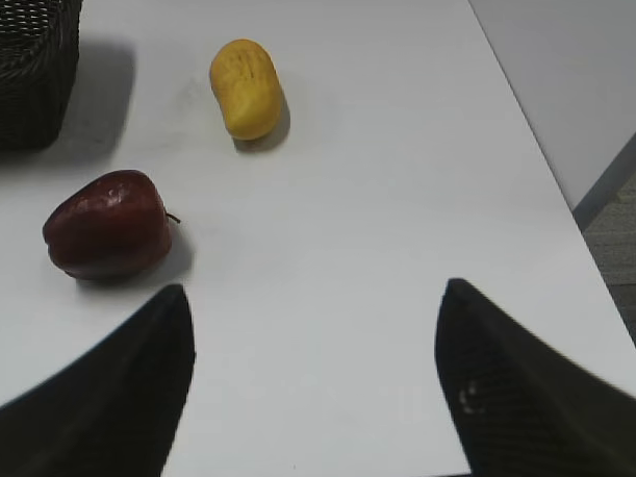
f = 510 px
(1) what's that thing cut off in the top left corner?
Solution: It's a dark basket-like container, only partly in view.
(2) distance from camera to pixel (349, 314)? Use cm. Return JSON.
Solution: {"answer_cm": 38.2}
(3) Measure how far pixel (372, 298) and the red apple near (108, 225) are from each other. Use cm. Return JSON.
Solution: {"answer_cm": 19.6}
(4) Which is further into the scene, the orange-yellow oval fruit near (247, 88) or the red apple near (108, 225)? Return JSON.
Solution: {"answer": "orange-yellow oval fruit"}
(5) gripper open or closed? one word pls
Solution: Open
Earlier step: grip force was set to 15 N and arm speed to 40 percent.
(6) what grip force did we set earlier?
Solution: The grip force was set to 15 N.
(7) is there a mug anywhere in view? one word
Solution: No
